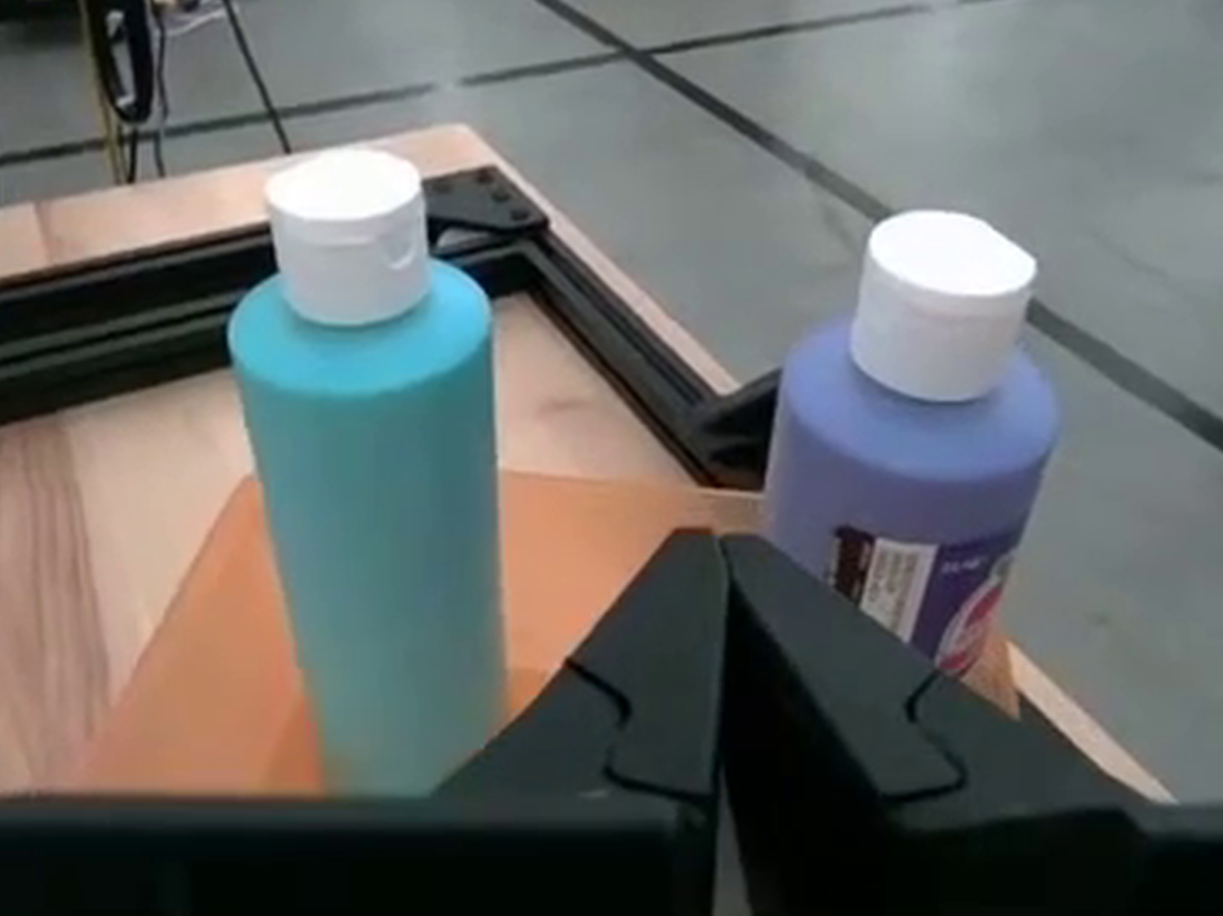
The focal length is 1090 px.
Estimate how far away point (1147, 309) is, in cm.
212.8
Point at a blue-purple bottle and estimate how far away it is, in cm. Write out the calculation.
Pixel: (920, 402)
Edge pixels: (783, 383), (1041, 473)
Span in the image = √((1041 − 783)² + (473 − 383)²) = 273 px
Physical span ≈ 4.7 cm
Depth = focal length × physical span / span in the image = 1090 × 4.7 / 273 = 18.8 cm
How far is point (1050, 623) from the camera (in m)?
1.469
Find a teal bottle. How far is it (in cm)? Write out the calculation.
Pixel: (362, 332)
Edge pixels: (262, 478), (496, 466)
Span in the image = √((496 − 262)² + (478 − 466)²) = 234 px
Physical span ≈ 4.6 cm
Depth = focal length × physical span / span in the image = 1090 × 4.6 / 234 = 21.4 cm
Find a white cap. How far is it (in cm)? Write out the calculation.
Pixel: (947, 272)
Edge pixels: (921, 399), (961, 216)
Span in the image = √((961 − 921)² + (399 − 216)²) = 187 px
Physical span ≈ 3.2 cm
Depth = focal length × physical span / span in the image = 1090 × 3.2 / 187 = 18.7 cm
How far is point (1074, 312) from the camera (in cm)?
211.0
